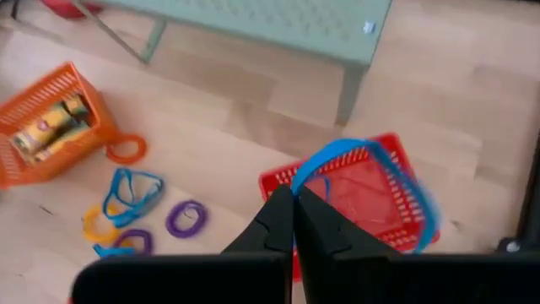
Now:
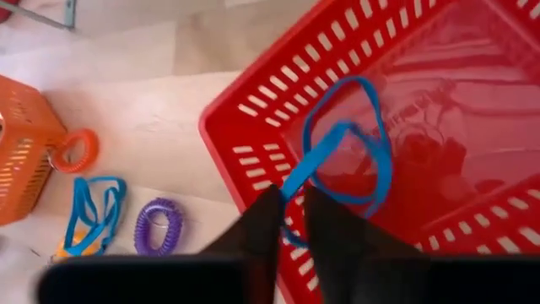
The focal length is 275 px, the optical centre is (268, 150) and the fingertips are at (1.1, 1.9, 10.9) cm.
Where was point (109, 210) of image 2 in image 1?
[146, 197]
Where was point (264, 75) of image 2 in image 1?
[296, 167]
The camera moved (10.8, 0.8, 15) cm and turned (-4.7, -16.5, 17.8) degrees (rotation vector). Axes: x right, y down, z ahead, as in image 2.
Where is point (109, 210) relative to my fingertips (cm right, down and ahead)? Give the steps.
Same point in image 1: (146, 197)
Lens distortion: small
With the camera's turn undone = (146, 197) rotated by (4.7, 16.5, -17.8) degrees = (247, 192)
Shift in x = 247 - 109 = 138 px
Pixels from centre = 247 - 268 = -21 px
Depth = (focal length * move right - pixels from centre * move ahead) / shift = (275 * 10.8 - (-21) * 15) / 138 = (2970 - (-315)) / 138 = 3285 / 138 = 23.8 cm
Right of the camera: about -13.9 cm
Down from the camera: about 5.3 cm
From the fingertips = (right, down, depth) - fingertips = (-13.9, 5.3, 23.8) - (1.1, 1.9, 10.9) = (-15.0, 3.4, 12.9) cm
Would closing now pinch that exact spot? no
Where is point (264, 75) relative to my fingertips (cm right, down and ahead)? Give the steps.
Same point in image 1: (296, 167)
Lens distortion: small
With the camera's turn undone = (296, 167) rotated by (4.7, 16.5, -17.8) degrees = (380, 122)
Shift in x = 380 - 264 = 116 px
Pixels from centre = 380 - 268 = 112 px
Depth = (focal length * move right - pixels from centre * move ahead) / shift = (275 * 10.8 - 112 * 15) / 116 = (2970 - 1680) / 116 = 1290 / 116 = 11.1 cm
Right of the camera = (x - centre x) * depth / focal length = (264 - 268) * 11.1 / 275 = -0.2 cm
Down from the camera = (y - centre y) * depth / focal length = (75 - 150) * 11.1 / 275 = -3.0 cm
From the fingertips = (right, down, depth) - fingertips = (-0.2, -3.0, 11.1) - (1.1, 1.9, 10.9) = (-1.3, -4.9, 0.2) cm
Would closing now pinch that exact spot? no
